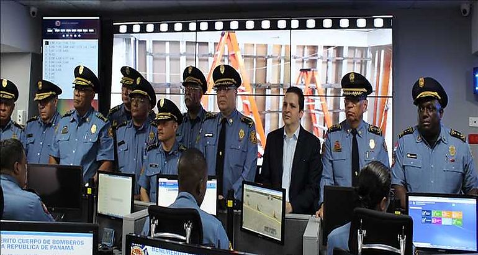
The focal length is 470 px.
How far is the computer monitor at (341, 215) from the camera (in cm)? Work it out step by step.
Endpoints: (329, 185), (325, 245)
Actual size ≈ 27.7 cm
Apparent size = √((329 − 325)² + (245 − 185)²) = 60 px
Depth = focal length × actual size ÷ apparent size = 470 × 27.7 ÷ 60 = 217.0 cm
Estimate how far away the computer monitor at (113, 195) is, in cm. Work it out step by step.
Endpoints: (115, 173), (115, 217)
Actual size ≈ 23.4 cm
Apparent size = 217 − 173 = 44 px
Depth = focal length × actual size ÷ apparent size = 470 × 23.4 ÷ 44 = 250.0 cm
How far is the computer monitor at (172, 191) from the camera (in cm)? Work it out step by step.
Endpoints: (157, 193), (216, 196)
Actual size ≈ 31.4 cm
Apparent size = √((216 − 157)² + (196 − 193)²) = 59 px
Depth = focal length × actual size ÷ apparent size = 470 × 31.4 ÷ 59 = 250.1 cm
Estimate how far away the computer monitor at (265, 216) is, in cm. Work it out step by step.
Endpoints: (243, 181), (282, 243)
Actual size ≈ 34.2 cm
Apparent size = √((282 − 243)² + (243 − 181)²) = 73 px
Depth = focal length × actual size ÷ apparent size = 470 × 34.2 ÷ 73 = 220.2 cm
